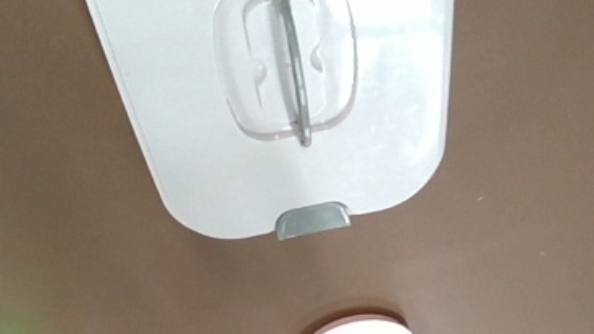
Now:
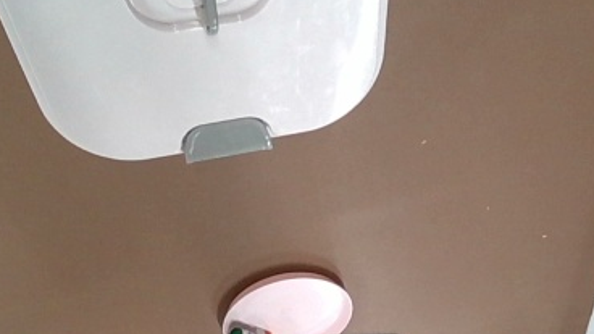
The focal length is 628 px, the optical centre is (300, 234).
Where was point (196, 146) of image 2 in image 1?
[287, 225]
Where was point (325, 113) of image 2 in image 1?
[395, 195]
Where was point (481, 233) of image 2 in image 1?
[536, 275]
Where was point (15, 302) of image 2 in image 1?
out of view
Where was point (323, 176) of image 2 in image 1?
[389, 231]
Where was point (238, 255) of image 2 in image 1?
[311, 301]
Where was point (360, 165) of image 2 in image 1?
[422, 220]
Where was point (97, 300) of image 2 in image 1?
out of view
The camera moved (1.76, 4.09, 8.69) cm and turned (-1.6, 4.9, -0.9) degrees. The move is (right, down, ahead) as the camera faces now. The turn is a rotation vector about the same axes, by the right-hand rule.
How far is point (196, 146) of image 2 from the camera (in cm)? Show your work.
Match in image 1: (287, 225)
Lens distortion: small
Without the rotation = (287, 225) rotated by (1.6, -4.9, 0.9) degrees = (233, 207)
Parallax in y = 207 − 146 = 61 px
Pixels from centre = 207 − 234 = -27 px
Depth = (focal length × move down − pixels from centre × move ahead) / parallax = (628 × 4.09 − (-27) × 8.69) / 61 = (2568.52 − (-234.63)) / 61 = 2803.15 / 61 = 46.0 cm
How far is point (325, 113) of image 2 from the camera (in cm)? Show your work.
Match in image 1: (395, 195)
Lens distortion: small
Without the rotation = (395, 195) rotated by (1.6, -4.9, 0.9) degrees = (342, 179)
Parallax in y = 179 − 113 = 66 px
Pixels from centre = 179 − 234 = -55 px
Depth = (focal length × move down − pixels from centre × move ahead) / parallax = (628 × 4.09 − (-55) × 8.69) / 66 = (2568.52 − (-477.95)) / 66 = 3046.47 / 66 = 46.2 cm
